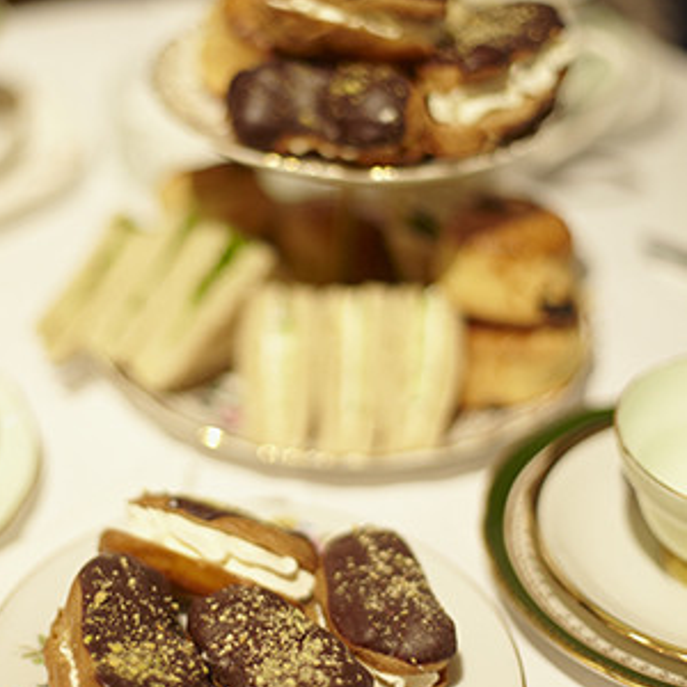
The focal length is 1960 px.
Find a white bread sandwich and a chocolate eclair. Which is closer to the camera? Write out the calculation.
White bread sandwich: pixel (159, 298), depth ≈ 88.4 cm
Chocolate eclair: pixel (335, 5), depth ≈ 79.2 cm
Comparison: 79.2 < 88.4
Answer: chocolate eclair
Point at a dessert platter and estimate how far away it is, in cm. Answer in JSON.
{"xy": [344, 211], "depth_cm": 89.3}
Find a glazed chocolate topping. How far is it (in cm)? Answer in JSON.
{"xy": [285, 672], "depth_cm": 65.5}
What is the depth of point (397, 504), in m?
0.81
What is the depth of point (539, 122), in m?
0.84
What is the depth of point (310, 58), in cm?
82.9
